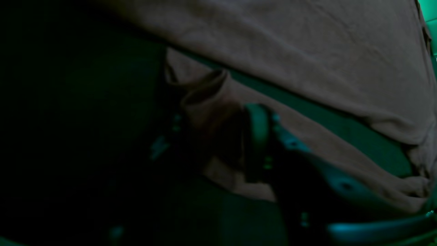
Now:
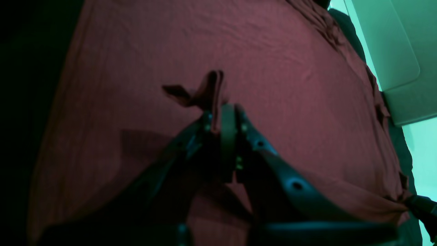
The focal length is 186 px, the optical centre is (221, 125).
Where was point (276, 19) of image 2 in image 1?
out of view
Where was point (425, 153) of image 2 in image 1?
out of view
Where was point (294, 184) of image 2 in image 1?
on the gripper
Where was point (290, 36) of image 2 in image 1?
out of view
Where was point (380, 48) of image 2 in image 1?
out of view
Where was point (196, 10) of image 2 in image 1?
out of view
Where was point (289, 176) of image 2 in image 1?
on the gripper
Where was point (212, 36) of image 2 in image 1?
out of view
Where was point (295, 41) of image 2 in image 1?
out of view
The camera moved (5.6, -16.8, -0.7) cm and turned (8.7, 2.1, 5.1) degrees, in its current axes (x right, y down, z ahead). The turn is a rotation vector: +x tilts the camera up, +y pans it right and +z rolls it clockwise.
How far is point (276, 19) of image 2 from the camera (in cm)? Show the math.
In image 1: out of view, so can't triangulate
Depth by eye ≈ 35.4 cm
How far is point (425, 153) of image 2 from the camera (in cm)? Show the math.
In image 1: out of view, so can't triangulate
Depth by eye ≈ 59.4 cm
